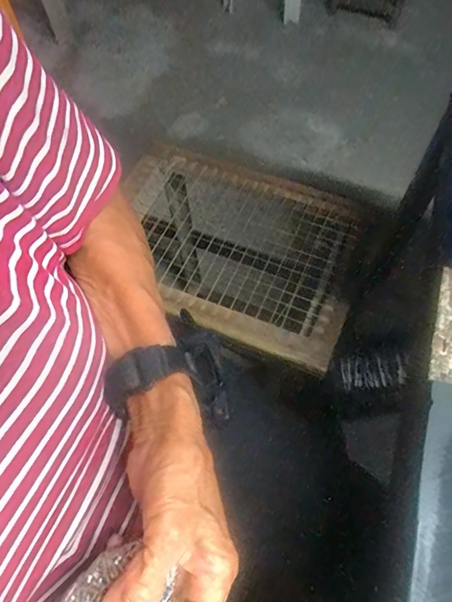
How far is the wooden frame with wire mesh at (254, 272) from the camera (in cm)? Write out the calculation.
Opposite edges: (124, 184), (344, 257)
Real size ≈ 28.7 cm
Apparent size = √((344 - 124)² + (257 - 184)²) = 232 px
Focal length ≈ 440 px
Distance = focal length × real size / apparent size = 440 × 28.7 / 232 = 54.4 cm
